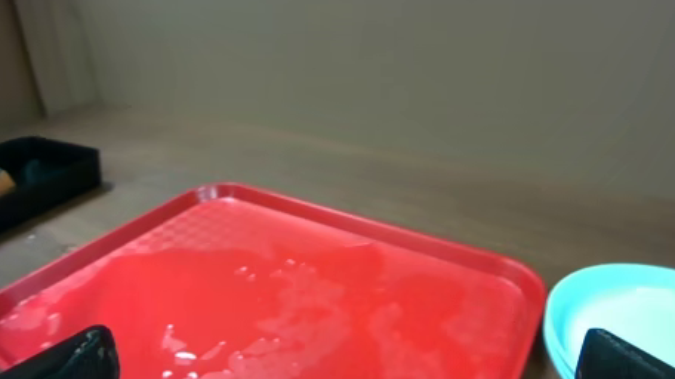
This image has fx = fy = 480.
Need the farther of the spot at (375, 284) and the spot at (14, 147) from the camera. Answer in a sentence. The farther one is the spot at (14, 147).
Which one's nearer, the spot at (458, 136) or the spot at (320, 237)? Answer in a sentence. The spot at (320, 237) sits closer.
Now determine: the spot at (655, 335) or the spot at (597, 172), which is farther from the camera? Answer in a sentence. It would be the spot at (597, 172).
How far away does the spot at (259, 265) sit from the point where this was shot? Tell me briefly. 45.6 cm from the camera.
